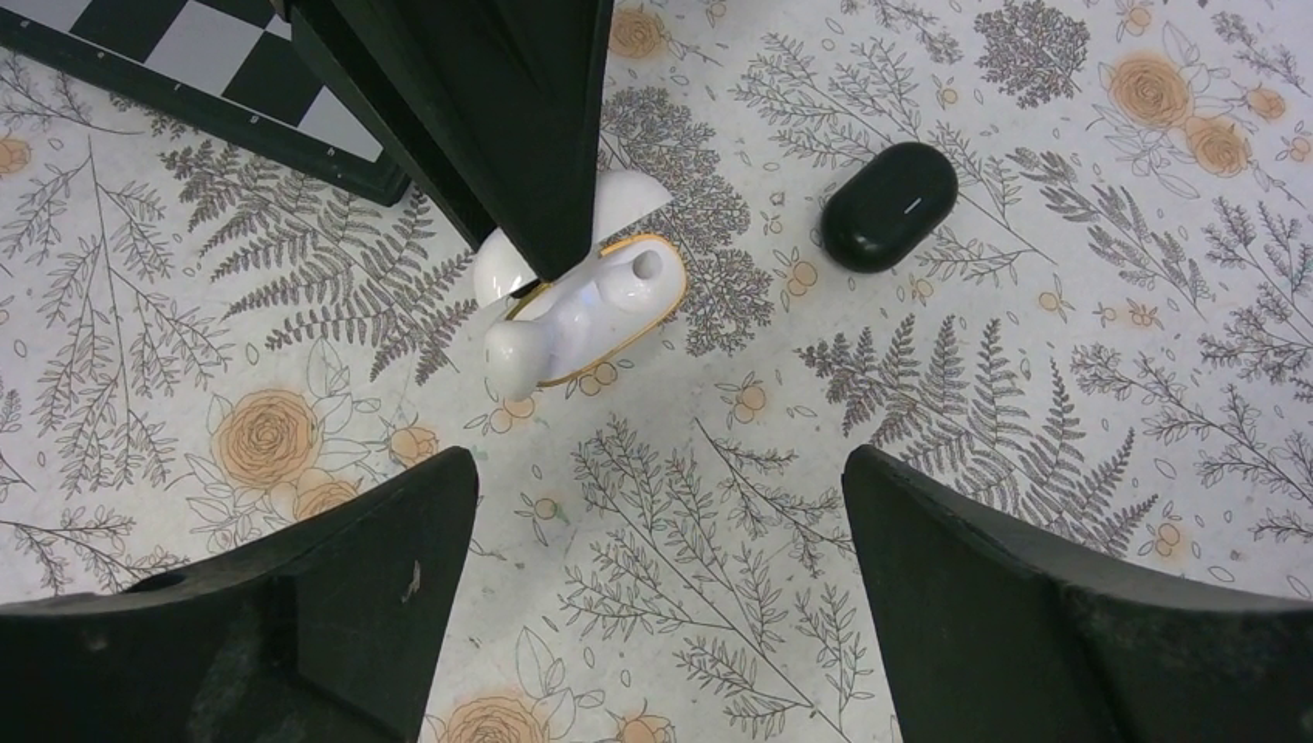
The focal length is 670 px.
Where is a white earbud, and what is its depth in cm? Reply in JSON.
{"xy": [517, 341], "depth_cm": 15.3}
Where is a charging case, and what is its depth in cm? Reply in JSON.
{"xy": [581, 316], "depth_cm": 16.4}
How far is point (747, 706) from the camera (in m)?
0.247
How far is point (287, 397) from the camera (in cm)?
26.5
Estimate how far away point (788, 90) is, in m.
0.310
